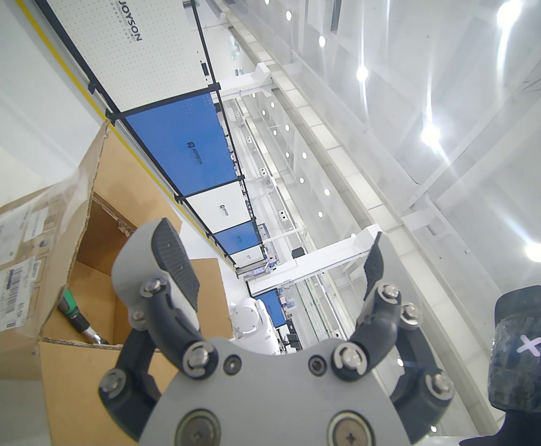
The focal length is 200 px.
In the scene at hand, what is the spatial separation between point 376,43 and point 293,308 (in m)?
8.170

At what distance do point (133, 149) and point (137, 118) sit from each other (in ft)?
1.234

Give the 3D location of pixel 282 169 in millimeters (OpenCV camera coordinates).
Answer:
(257, -2212, 8370)

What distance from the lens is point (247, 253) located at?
19.155 feet

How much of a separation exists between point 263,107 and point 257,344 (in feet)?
31.192

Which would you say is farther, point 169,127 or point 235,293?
point 235,293

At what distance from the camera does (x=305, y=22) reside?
5.787 meters

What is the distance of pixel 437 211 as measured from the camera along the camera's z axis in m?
4.167

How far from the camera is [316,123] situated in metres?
6.865

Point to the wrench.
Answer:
[75, 313]

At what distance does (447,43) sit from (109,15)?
4.808m

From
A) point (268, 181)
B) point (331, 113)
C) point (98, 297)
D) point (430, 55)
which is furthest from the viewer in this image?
point (268, 181)

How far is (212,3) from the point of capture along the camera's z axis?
304.88 inches

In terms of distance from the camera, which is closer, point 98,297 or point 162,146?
point 98,297

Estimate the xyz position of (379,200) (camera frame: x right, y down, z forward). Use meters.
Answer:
(2.919, -0.638, 5.713)

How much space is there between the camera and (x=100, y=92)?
5.906ft

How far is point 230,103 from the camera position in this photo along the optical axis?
8127mm

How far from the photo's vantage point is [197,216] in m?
3.789
